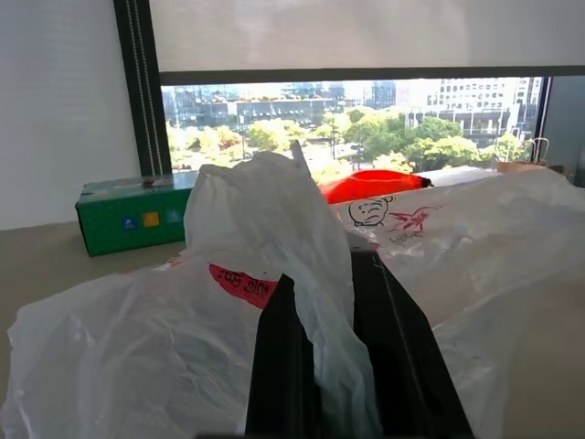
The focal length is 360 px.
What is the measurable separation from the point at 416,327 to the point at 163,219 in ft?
1.40

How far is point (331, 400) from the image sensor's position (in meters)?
0.06

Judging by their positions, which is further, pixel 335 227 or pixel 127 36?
pixel 127 36

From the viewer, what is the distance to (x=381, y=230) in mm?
124

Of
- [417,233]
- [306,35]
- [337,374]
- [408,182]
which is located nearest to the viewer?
[337,374]

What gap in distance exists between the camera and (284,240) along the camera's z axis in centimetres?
7.5

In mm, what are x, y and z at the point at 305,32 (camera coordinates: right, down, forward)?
(31, -437, 828)

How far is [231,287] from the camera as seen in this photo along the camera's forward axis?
0.358ft

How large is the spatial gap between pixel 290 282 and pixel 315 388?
0.068 feet

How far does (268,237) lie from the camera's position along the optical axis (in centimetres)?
7.8

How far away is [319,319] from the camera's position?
0.06 metres

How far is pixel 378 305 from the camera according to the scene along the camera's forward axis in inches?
2.64

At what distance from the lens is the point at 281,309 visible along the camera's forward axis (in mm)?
68

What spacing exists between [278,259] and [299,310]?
0.039ft

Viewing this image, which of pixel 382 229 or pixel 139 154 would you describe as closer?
pixel 382 229

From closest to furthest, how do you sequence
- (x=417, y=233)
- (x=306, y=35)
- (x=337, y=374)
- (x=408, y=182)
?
(x=337, y=374) < (x=417, y=233) < (x=408, y=182) < (x=306, y=35)

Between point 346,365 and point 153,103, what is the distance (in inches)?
29.73

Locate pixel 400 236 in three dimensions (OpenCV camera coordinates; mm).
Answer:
(37, 5, 122)

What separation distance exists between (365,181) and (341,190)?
0.126 feet

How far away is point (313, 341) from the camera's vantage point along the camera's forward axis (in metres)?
0.06

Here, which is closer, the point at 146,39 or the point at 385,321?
the point at 385,321

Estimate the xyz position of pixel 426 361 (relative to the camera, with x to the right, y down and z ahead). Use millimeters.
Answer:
(22, 23, 60)

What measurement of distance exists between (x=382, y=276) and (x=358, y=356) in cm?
1.9
